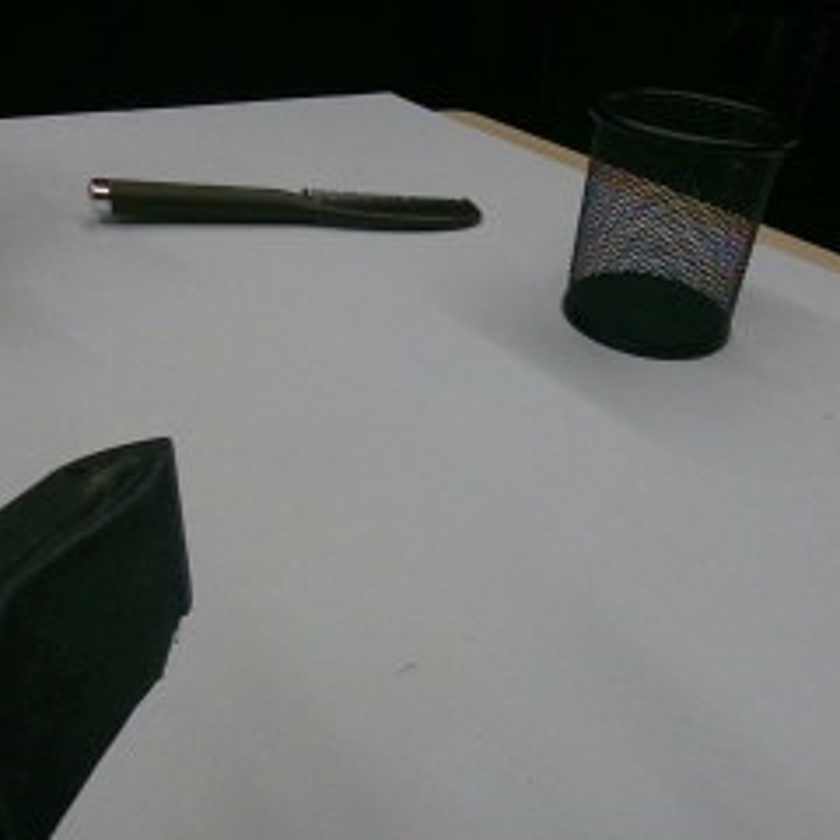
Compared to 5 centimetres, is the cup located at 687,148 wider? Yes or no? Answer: yes
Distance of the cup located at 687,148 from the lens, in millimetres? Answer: 295 millimetres
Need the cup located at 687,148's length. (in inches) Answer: 4.8 inches
